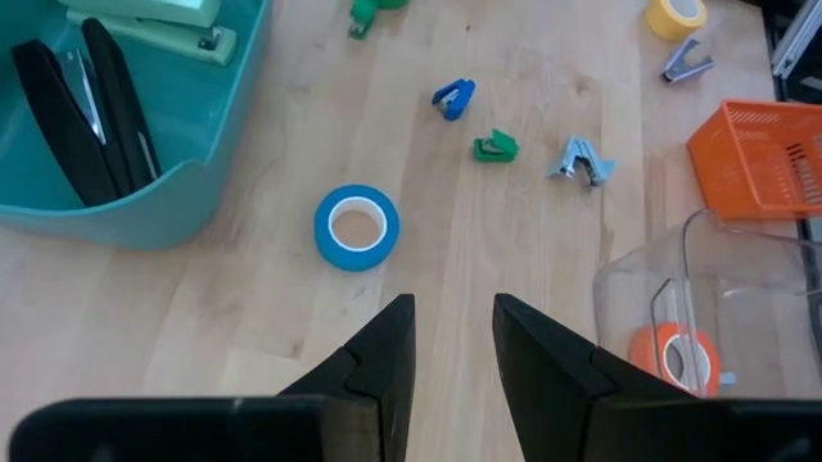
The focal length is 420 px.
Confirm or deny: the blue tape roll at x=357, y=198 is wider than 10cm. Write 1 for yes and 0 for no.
0
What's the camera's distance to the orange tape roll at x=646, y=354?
About 33.4cm.
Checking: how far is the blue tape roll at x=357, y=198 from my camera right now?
31.1cm from the camera.
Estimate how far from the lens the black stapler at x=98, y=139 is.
The depth is 27.5cm.
